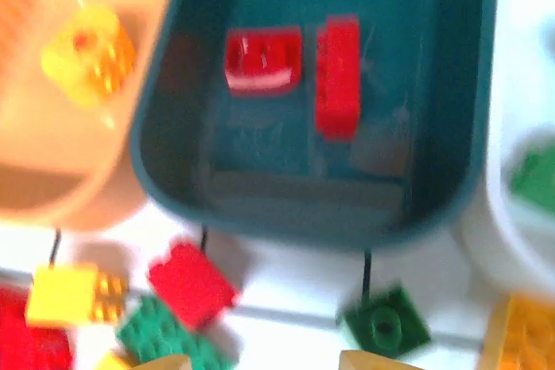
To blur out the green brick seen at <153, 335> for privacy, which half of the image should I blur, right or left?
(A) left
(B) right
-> A
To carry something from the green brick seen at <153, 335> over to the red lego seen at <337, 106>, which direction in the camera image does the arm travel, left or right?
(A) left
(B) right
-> B
